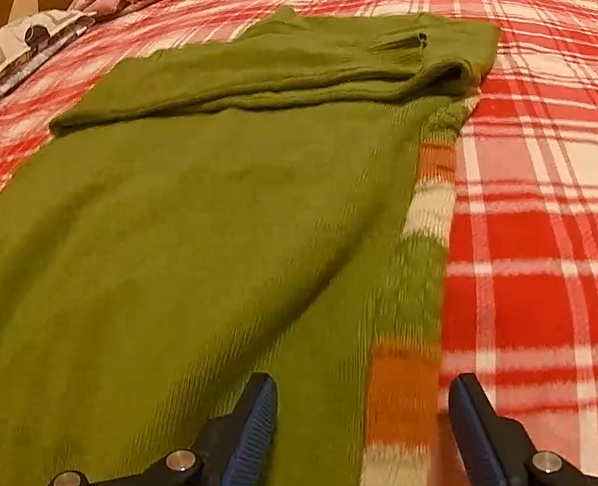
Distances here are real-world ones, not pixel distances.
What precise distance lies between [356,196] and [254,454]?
4.90 inches

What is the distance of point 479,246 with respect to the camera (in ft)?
0.519

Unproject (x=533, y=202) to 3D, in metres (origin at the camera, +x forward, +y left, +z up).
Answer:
(0.170, -0.111, 0.022)

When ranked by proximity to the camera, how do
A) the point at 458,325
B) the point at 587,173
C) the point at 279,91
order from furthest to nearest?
the point at 279,91, the point at 587,173, the point at 458,325

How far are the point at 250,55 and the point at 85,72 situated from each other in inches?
15.77

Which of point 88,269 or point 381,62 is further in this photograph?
point 381,62

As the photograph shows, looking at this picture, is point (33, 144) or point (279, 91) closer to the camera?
point (279, 91)

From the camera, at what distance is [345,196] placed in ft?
0.607

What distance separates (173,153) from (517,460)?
0.265m

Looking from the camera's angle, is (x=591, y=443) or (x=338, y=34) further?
(x=338, y=34)

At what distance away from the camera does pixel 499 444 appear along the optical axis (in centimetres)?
7.1

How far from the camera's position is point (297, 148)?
0.233 m

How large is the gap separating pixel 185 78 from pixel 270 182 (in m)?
0.214

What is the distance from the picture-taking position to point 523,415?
0.109 metres

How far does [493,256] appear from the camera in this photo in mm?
153

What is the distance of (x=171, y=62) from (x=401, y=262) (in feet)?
1.183

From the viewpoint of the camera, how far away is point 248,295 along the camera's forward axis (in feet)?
0.502

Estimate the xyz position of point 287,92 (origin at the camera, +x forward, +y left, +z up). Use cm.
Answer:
(29.6, 1.2, 11.6)

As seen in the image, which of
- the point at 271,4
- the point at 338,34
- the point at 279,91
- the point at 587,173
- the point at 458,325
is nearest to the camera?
the point at 458,325

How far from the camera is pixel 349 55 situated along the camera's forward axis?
305mm

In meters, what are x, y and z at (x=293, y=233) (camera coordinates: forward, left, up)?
(0.174, 0.003, 0.004)

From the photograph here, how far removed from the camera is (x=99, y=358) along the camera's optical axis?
0.160m

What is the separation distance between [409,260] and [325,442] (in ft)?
0.244
